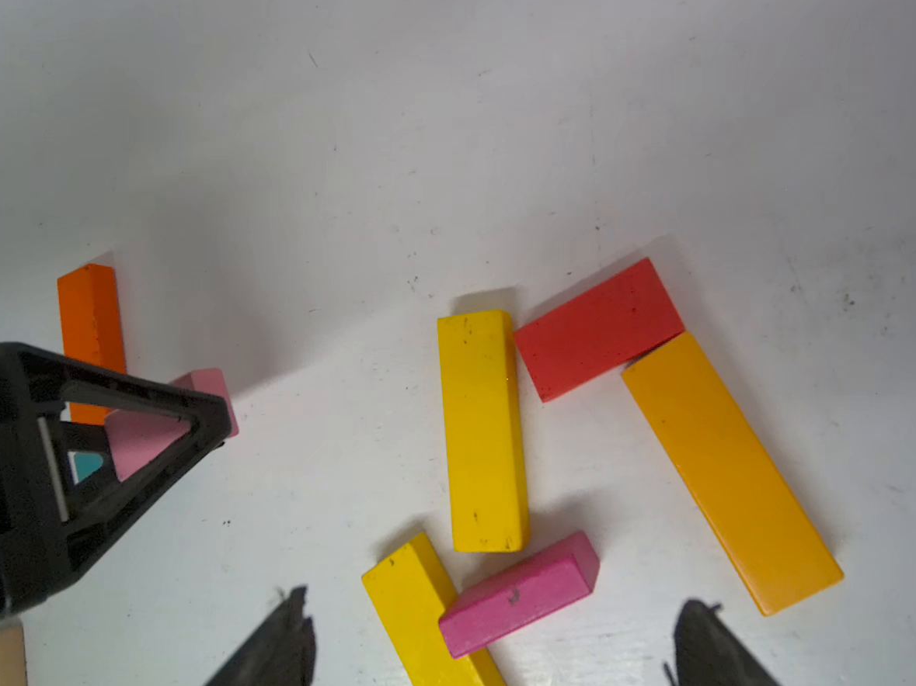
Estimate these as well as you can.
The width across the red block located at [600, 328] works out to 3.0 centimeters.
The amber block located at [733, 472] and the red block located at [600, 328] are 6.6 centimeters apart.
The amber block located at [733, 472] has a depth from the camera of 18.4 centimeters.
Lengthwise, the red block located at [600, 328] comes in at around 6.0 centimeters.
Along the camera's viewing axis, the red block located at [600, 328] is 20.2 centimeters out.
